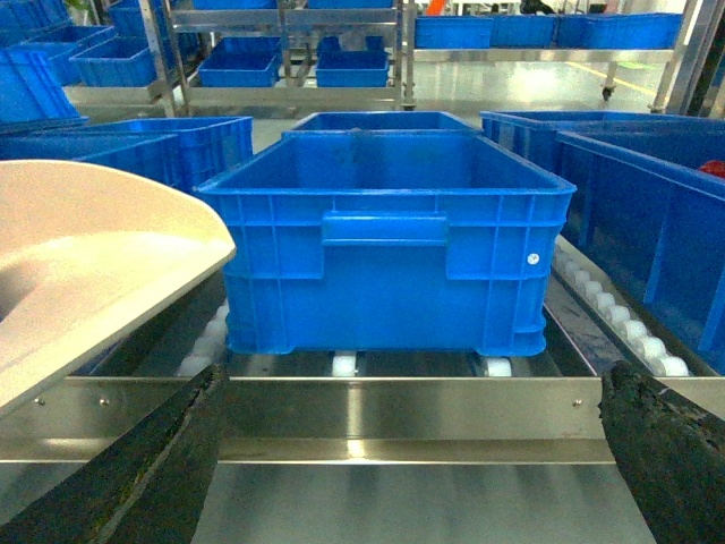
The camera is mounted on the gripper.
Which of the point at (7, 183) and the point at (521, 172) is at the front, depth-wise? the point at (7, 183)
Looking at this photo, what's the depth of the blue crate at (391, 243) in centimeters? about 37.1 centimetres
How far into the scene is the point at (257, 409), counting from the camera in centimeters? about 38.5 centimetres
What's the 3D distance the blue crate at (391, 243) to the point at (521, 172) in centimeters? about 21.8 centimetres
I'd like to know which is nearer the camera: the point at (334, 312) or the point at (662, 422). the point at (662, 422)
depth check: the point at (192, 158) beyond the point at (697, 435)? yep
